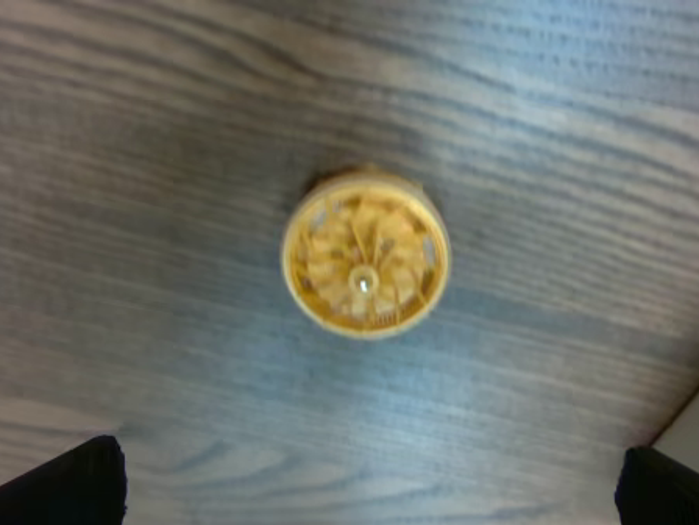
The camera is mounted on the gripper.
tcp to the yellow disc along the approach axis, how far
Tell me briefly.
About 70 millimetres.

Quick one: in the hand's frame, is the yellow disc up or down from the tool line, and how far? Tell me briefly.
Roughly 17 millimetres up.

